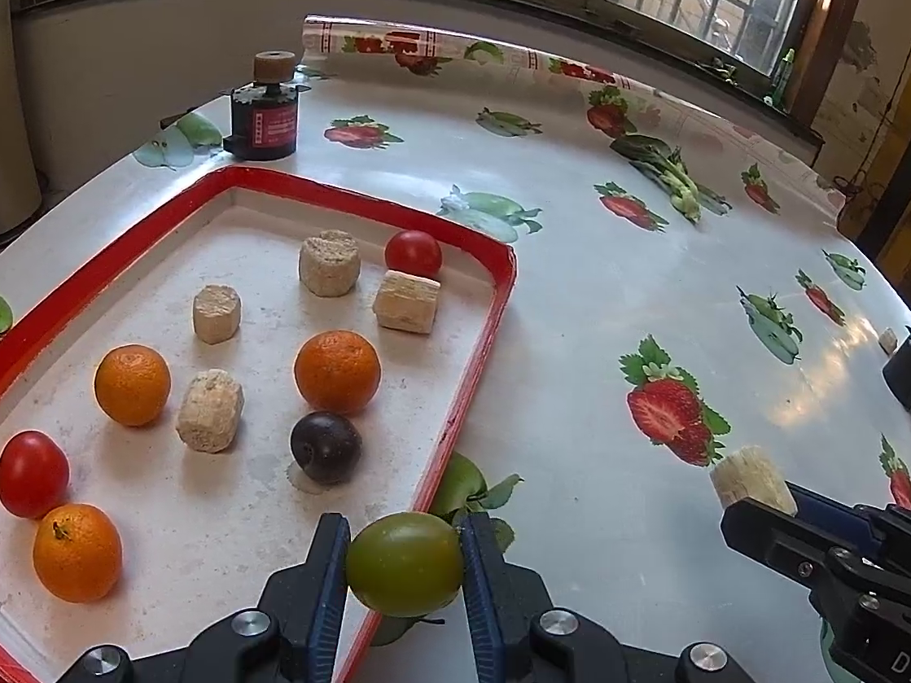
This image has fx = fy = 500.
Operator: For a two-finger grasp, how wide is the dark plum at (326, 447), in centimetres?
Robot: 2.8 centimetres
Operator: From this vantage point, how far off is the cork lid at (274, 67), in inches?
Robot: 12.7 inches
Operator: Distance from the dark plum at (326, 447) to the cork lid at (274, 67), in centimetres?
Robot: 31.6 centimetres
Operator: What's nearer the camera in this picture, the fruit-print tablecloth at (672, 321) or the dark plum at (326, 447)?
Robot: the dark plum
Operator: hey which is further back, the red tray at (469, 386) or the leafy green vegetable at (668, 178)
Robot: the leafy green vegetable
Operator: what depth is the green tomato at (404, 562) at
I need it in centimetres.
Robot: 10.5 centimetres
